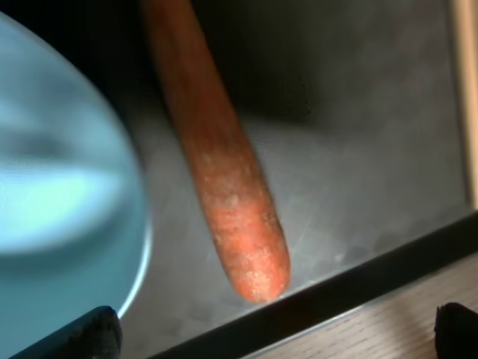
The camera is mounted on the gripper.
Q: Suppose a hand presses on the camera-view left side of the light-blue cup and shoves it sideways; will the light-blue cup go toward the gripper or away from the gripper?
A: Toward the gripper.
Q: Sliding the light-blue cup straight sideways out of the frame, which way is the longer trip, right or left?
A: Right.
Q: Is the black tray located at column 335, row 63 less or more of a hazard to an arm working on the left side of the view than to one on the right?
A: Less.
